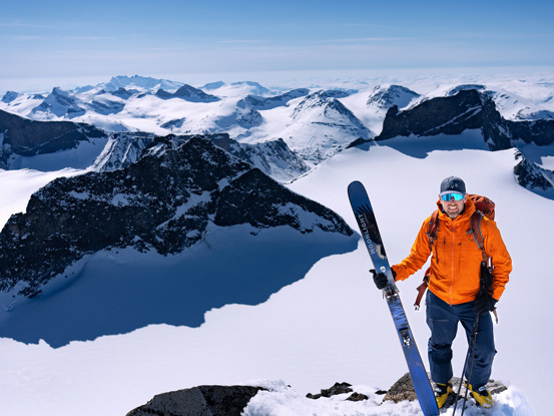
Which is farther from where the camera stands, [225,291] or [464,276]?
[225,291]

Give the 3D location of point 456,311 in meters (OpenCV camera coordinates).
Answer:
(2.79, 1.61, 6.31)

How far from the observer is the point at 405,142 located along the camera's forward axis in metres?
76.8

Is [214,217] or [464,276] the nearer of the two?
[464,276]

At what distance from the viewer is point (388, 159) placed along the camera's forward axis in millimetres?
69273

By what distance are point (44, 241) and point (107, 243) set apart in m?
5.31

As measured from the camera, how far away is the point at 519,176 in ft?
185

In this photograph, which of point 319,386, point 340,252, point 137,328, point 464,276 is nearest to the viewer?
point 464,276

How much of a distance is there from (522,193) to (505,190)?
6.77 feet

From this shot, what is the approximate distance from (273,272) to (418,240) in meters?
32.1

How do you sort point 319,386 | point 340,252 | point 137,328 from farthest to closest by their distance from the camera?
point 340,252, point 137,328, point 319,386

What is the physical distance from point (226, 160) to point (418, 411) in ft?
133

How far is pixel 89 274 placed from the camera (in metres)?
38.6

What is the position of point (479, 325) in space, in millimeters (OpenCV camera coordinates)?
(3166, 1835, 6309)

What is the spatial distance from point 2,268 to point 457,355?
122 ft

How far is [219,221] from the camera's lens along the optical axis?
43.1 meters

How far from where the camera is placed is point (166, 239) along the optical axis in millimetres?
40973

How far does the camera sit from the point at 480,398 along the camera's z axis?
246 inches

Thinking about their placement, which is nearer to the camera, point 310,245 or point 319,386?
point 319,386

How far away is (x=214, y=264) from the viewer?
39784 mm

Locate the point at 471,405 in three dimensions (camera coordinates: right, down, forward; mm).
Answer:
(3087, 3134, 6363)

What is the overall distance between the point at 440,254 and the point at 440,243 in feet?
0.57

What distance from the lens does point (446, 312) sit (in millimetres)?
6390
